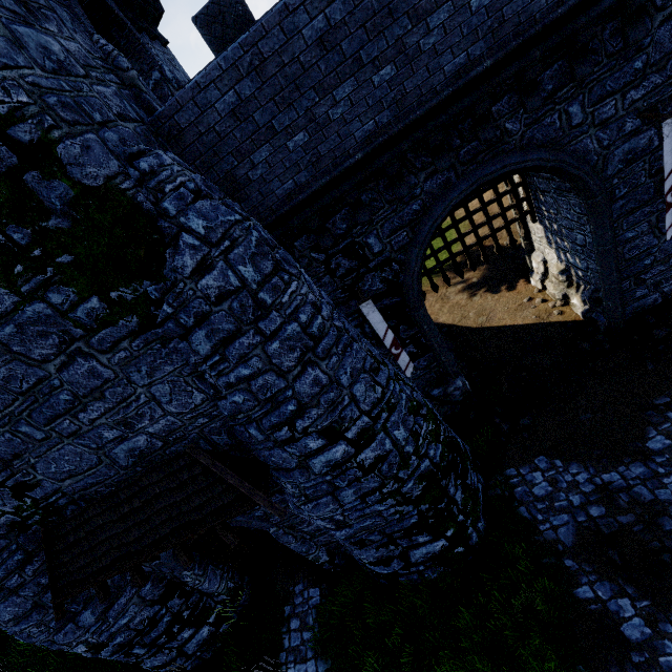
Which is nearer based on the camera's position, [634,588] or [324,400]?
[324,400]

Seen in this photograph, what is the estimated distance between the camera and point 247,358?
17.8 ft

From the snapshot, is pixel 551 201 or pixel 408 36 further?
pixel 551 201

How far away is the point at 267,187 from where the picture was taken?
6.77 m

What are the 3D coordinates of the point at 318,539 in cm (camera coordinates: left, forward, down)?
(47, 915, 553)

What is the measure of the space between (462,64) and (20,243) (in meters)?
7.47

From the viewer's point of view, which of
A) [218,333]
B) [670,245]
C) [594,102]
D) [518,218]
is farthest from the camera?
[518,218]

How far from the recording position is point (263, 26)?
17.9 ft

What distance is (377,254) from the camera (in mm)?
8312

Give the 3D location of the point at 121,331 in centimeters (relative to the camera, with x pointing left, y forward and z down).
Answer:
(325, 509, -7)

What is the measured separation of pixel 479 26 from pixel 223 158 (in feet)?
16.5

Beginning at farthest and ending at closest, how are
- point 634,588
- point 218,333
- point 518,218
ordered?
point 518,218 > point 634,588 > point 218,333

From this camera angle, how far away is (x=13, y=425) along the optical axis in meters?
5.86

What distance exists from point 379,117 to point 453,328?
33.3 feet

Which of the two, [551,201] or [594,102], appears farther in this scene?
[551,201]

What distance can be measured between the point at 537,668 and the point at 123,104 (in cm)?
1244

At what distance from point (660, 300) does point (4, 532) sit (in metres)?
18.0

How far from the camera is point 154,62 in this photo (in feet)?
27.0

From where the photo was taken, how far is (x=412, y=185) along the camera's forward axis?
751cm

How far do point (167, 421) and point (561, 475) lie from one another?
9.28 meters

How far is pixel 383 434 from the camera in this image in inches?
252

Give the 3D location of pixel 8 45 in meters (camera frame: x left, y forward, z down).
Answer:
(3.54, 3.64, -3.14)

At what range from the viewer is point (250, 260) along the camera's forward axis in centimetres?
496
